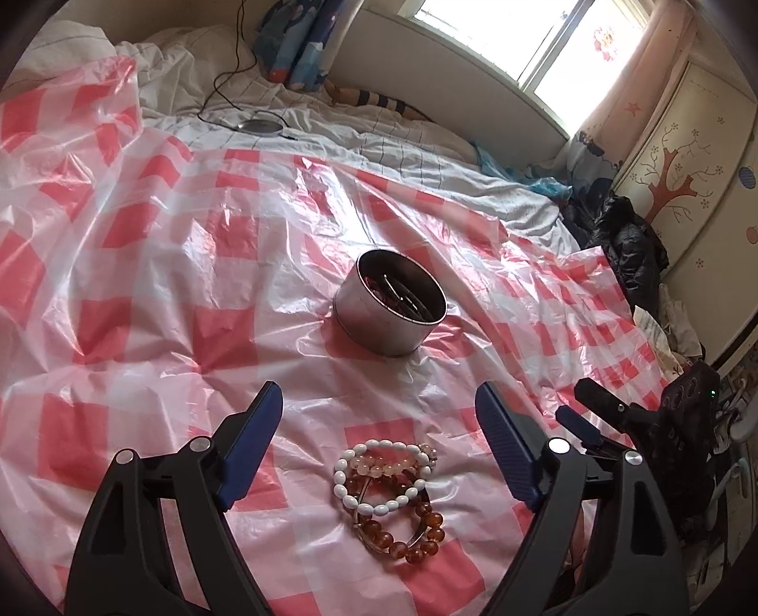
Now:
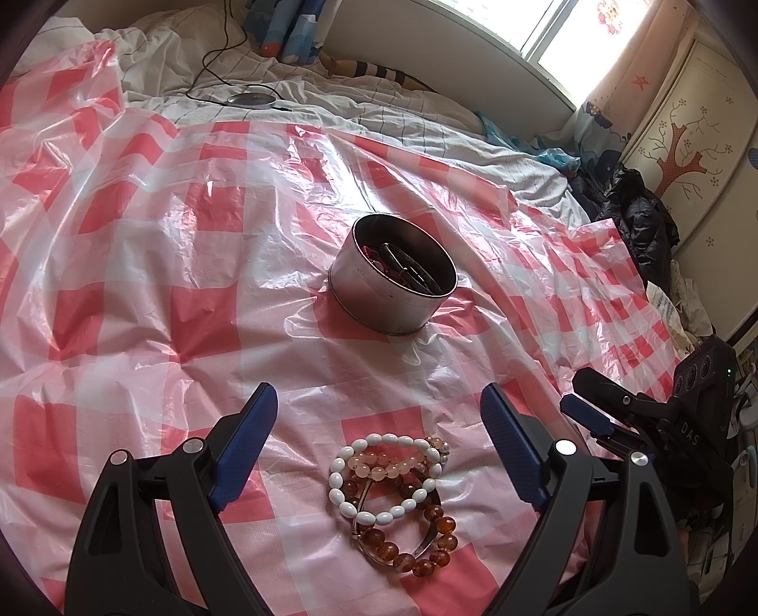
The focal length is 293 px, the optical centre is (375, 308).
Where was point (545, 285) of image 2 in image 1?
[530, 312]
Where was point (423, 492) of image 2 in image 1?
[414, 490]
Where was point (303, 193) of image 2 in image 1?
[310, 225]
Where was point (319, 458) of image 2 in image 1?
[325, 459]
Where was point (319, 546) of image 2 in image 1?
[324, 533]
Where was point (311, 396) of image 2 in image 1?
[319, 406]
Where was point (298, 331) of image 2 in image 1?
[308, 350]
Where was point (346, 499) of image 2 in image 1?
[348, 493]
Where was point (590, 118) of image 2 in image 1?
[582, 146]
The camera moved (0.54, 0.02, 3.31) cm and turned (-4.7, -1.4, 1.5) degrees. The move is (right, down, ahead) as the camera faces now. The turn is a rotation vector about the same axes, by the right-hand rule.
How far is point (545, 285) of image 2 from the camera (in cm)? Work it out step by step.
Match in image 1: (530, 312)
Lens distortion: too large to triangulate
Estimated depth ≈ 37.9 cm
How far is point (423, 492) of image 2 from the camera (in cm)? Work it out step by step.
Match in image 1: (414, 490)
Lens distortion: too large to triangulate
Estimated depth ≈ 14.7 cm
